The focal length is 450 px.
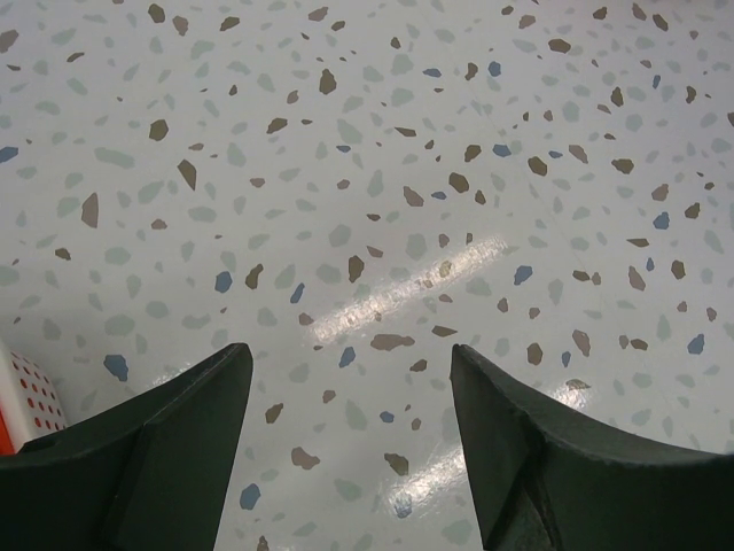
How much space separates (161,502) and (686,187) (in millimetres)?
443

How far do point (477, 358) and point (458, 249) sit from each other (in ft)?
0.734

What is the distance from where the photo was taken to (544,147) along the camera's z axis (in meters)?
0.375

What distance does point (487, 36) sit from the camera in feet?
1.314

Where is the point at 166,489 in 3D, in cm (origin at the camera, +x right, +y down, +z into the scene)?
(-4.0, 4.1, 8.6)

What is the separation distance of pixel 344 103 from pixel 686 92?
31.5 centimetres

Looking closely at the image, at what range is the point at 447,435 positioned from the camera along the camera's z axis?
306 millimetres

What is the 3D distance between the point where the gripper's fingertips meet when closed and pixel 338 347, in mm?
169

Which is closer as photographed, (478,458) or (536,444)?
(536,444)

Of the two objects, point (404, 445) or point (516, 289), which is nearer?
point (404, 445)

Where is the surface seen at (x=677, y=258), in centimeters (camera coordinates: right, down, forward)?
(24.6, -1.7, 36.0)

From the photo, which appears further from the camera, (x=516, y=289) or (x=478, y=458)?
(x=516, y=289)

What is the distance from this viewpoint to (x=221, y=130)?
351 mm

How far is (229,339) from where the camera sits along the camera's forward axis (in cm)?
30.9

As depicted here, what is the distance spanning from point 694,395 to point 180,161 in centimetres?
42.7

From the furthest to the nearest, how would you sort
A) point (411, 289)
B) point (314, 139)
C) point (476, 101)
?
point (476, 101) > point (314, 139) > point (411, 289)

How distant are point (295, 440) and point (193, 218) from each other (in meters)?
0.175

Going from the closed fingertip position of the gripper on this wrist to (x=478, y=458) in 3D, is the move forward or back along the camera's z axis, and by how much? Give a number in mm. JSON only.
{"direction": "back", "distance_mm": 35}

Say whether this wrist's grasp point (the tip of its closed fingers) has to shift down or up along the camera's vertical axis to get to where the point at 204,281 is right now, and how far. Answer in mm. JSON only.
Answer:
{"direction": "up", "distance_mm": 23}

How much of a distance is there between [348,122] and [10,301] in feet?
0.902

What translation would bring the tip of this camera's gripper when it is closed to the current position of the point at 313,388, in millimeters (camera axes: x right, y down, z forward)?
(-33, 50, 158)

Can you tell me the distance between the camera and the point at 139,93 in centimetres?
35.2

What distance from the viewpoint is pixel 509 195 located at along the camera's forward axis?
0.360 meters

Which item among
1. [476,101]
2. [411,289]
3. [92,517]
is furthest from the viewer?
[476,101]

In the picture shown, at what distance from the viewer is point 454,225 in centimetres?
34.8

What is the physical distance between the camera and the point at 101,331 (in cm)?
30.2

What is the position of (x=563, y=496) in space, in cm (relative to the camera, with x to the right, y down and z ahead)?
(2.8, 3.2, 6.5)
